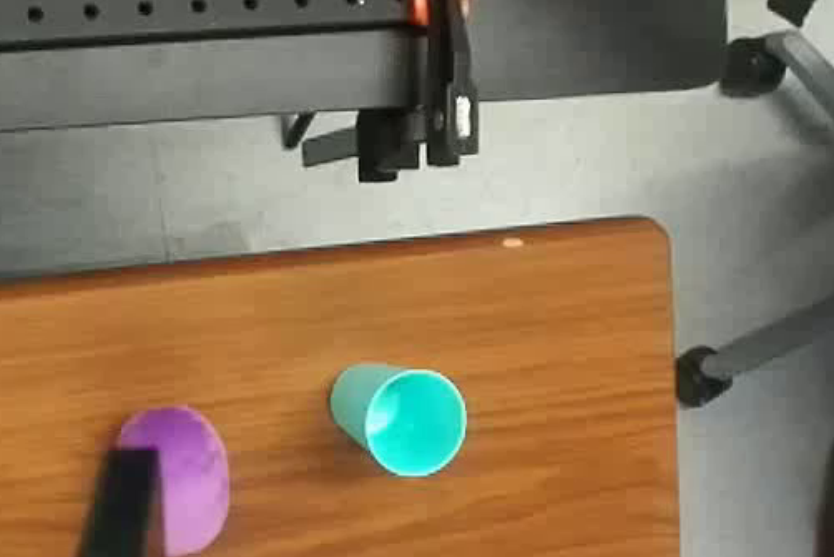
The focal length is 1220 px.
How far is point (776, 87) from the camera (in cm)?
148.1
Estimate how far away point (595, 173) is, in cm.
145.7
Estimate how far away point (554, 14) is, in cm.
63.2
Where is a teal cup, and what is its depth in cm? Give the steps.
Position in the image: (394, 404)
Endpoints: (389, 471), (403, 369)
Span in pixels = √((403 - 389)² + (471 - 369)²) = 103 px
Real span ≈ 5.1 cm
Depth = focal length · real span / span in pixels = 1220 · 5.1 / 103 = 60.4 cm
